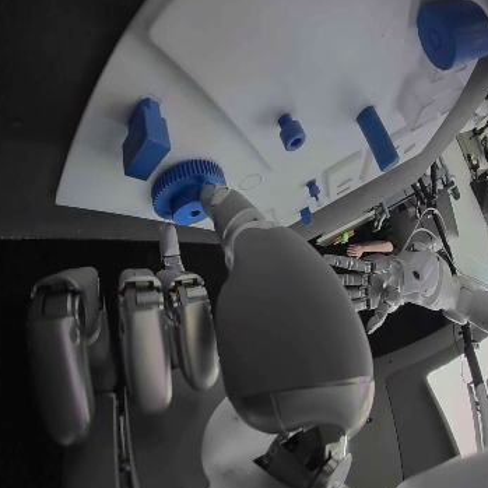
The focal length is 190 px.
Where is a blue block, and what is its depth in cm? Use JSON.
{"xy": [147, 143], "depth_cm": 6.7}
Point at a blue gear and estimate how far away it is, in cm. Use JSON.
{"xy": [176, 192], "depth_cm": 12.9}
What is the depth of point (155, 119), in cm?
7.1
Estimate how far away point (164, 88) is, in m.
0.072
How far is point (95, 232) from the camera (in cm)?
16.5
